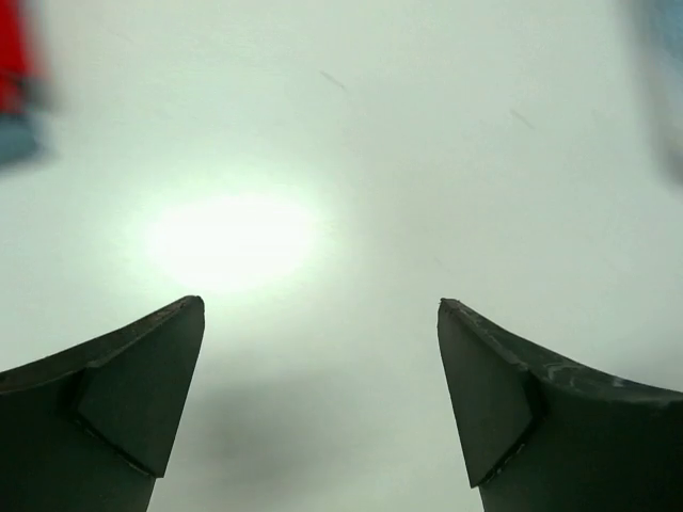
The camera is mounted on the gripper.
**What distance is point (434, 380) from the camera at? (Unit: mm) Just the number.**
369

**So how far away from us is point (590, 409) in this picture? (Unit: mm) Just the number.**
59

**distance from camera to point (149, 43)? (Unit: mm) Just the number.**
340

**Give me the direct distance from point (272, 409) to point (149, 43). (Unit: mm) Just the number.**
313

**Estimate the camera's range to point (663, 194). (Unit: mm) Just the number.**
466

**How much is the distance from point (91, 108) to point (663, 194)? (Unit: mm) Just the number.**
580

